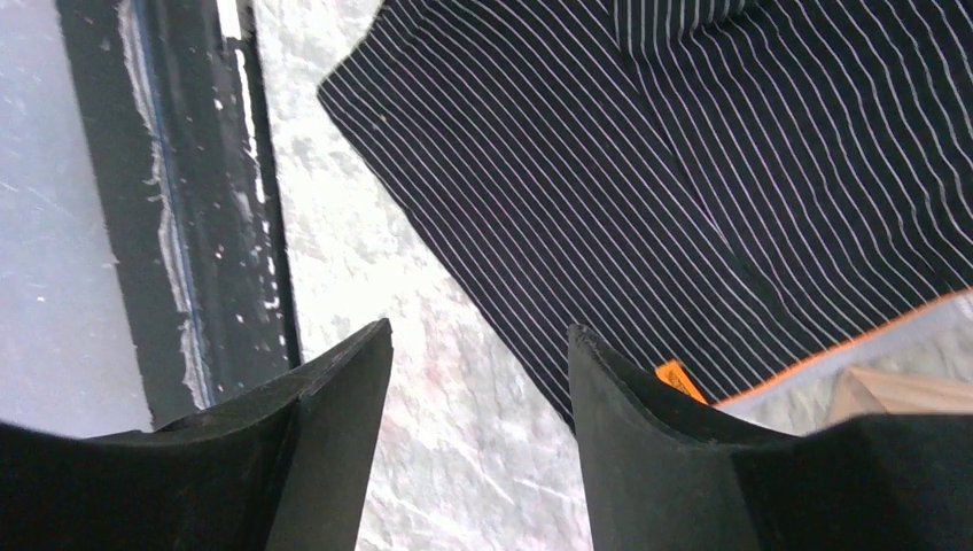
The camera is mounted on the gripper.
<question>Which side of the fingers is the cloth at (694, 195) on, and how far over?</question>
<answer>For the fingers to line up with the cloth at (694, 195), the hand should shift 86 millimeters right.</answer>
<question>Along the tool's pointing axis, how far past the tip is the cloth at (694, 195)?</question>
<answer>The along-axis distance from the fingertips to the cloth at (694, 195) works out to 72 millimeters.</answer>
